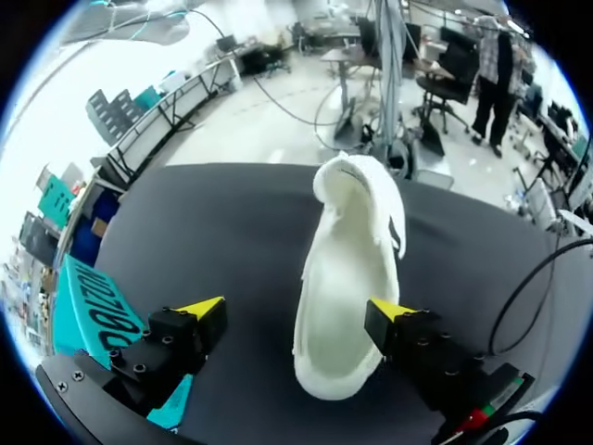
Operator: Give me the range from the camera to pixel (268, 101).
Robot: 226 centimetres.
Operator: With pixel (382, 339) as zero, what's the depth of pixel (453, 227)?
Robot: 15 centimetres.
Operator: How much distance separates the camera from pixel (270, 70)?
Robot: 301 centimetres.
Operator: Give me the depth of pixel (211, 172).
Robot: 40 centimetres.
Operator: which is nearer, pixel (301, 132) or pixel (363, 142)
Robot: Pixel (363, 142).
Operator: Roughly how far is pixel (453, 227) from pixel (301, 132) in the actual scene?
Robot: 175 centimetres.
